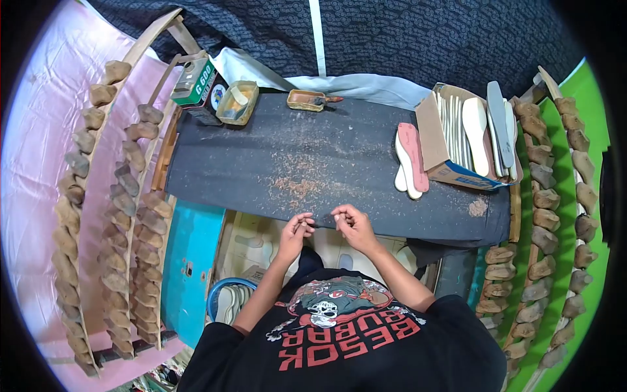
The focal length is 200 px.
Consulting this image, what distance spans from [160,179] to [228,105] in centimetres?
43.8

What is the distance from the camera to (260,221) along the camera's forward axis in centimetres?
150.0

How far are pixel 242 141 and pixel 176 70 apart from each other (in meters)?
0.665

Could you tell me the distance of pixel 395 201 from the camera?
0.605 meters

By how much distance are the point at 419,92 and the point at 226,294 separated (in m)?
1.395

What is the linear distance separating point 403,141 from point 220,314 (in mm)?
1160

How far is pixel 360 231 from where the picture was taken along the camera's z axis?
0.451 metres

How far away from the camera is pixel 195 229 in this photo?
936 mm

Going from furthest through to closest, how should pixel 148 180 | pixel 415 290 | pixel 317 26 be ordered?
pixel 148 180
pixel 317 26
pixel 415 290

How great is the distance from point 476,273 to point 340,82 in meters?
1.192

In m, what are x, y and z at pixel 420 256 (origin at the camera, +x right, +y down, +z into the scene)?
(0.711, 0.376, 1.094)

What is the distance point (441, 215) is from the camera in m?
0.577

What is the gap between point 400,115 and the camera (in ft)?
2.097

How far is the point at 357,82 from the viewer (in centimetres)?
80.0

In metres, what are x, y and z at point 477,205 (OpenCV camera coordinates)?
(0.632, 0.034, 0.552)

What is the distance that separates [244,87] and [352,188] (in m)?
0.575

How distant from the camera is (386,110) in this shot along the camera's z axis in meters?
0.651

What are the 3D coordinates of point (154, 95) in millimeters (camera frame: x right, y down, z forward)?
(-676, -449, 610)

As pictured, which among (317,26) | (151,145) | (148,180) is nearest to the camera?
(317,26)

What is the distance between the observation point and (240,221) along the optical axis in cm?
158.4

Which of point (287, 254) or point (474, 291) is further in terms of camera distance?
point (474, 291)

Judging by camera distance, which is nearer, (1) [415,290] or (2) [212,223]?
(1) [415,290]

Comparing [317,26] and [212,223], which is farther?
[212,223]
